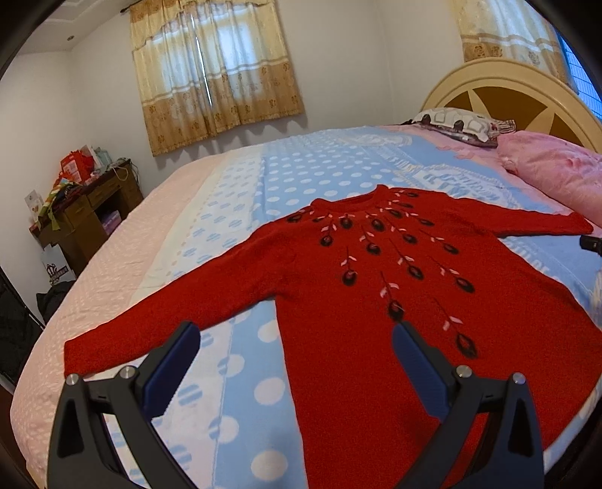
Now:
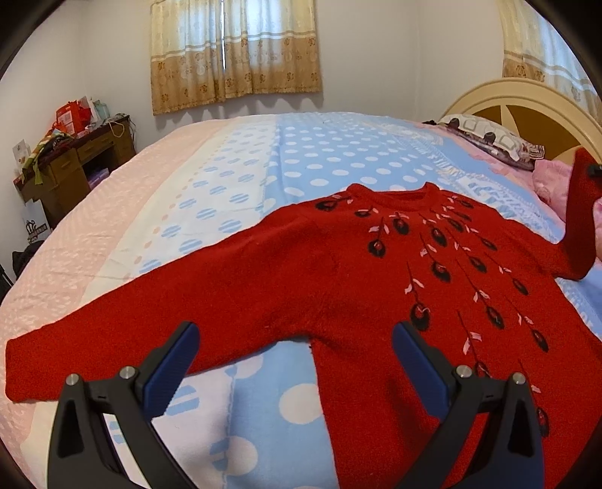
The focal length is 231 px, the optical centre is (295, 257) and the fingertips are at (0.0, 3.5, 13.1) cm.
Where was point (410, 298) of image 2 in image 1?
[344, 268]
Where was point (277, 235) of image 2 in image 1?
[258, 243]
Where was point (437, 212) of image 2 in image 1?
[381, 207]
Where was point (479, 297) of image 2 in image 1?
[403, 261]
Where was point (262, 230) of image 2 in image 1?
[250, 241]
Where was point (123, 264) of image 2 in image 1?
[158, 277]
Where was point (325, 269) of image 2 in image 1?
[288, 258]
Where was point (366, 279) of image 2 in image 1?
[314, 260]
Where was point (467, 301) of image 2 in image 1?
[391, 265]
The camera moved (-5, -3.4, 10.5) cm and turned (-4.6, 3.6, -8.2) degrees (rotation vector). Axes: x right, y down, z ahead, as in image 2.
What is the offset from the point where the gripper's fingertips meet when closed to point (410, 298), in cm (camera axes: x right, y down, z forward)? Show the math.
Match in image 1: (344, 268)
Lens distortion: too large to triangulate
Depth ≈ 15.9 cm
Right of the camera ≈ 8.9 cm
Down from the camera ≈ 3.2 cm
From the fingertips = (right, down, depth) − fingertips = (8.9, 3.2, 15.9) − (0.0, 3.5, 13.1) = (8.9, -0.3, 2.8) cm
Would closing now pinch that exact spot? no
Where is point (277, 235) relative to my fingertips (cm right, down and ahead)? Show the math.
Match in image 1: (258, 243)
Lens distortion: small
Corrected for the turn = (258, 243) rotated by (4.6, -3.6, 8.2) degrees = (246, 218)
Parallax in x = 246 − 277 = -31 px
Pixels from centre = 246 − 295 = -49 px
Depth = (focal length × move right − pixels from centre × move ahead) ÷ parallax = (231 × (-5) − (-49) × 10.5) ÷ (-31) = (-1155 − (-514.5)) ÷ (-31) = -640.5 ÷ (-31) = 20.7 cm
Right of the camera = (x − centre x) × depth ÷ focal length = (277 − 295) × 20.7 ÷ 231 = -1.6 cm
Down from the camera = (y − centre y) × depth ÷ focal length = (235 − 257) × 20.7 ÷ 231 = -2.0 cm
From the fingertips = (right, down, depth) − fingertips = (-1.6, -2.0, 20.7) − (0.0, 3.5, 13.1) = (-1.6, -5.5, 7.6) cm
Would closing now pinch that exact spot? no
